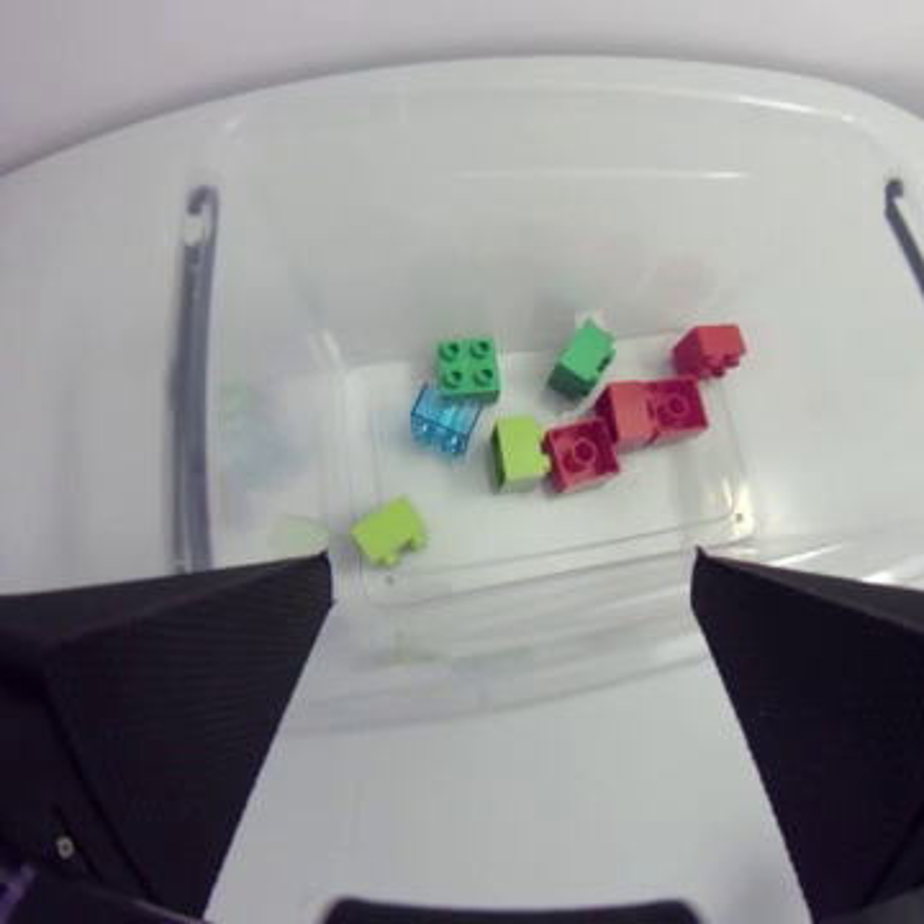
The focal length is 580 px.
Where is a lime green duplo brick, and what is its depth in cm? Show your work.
Pixel: (388, 530)
Opposite edges: (362, 551), (418, 516)
Size in pixels = √((418 − 362)² + (551 − 516)²) = 66 px
True size ≈ 3.1 cm
Distance from the camera = focal length × true size / size in pixels = 580 × 3.1 / 66 = 27.2 cm
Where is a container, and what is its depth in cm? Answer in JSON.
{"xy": [501, 201], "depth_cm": 20.8}
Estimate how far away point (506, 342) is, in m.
0.32
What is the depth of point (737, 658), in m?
0.08
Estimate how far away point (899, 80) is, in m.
0.51
